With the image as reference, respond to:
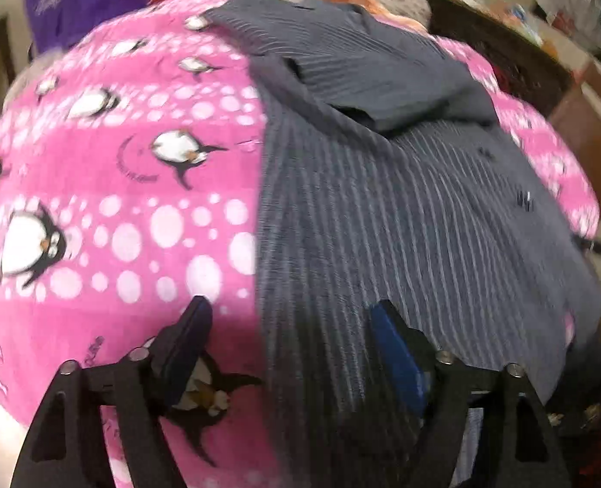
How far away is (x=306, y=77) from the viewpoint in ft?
0.662

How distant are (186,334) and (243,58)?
300 mm

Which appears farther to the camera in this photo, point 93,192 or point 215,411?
point 93,192

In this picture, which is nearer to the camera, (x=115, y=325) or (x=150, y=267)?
(x=115, y=325)

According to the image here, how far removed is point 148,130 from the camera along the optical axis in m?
0.161

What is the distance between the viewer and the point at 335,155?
0.601ft

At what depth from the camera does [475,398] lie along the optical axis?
0.059 meters

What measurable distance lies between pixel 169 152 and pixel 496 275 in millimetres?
251

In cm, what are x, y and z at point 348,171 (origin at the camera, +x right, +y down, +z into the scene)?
(3.4, -5.0, 17.8)

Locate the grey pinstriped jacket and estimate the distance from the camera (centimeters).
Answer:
(382, 198), 17.1 centimeters

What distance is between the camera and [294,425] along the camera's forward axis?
9.9 cm

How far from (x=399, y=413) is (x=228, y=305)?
0.101 m

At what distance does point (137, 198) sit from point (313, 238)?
0.346 feet

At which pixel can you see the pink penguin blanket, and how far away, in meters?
(123,215), 0.125 meters

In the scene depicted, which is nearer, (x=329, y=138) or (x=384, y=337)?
(x=384, y=337)

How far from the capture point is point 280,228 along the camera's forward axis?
14.7cm

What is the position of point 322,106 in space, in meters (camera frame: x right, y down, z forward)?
(0.018, -0.106, 0.185)

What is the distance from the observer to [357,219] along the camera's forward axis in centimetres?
16.0

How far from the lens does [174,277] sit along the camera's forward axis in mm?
119
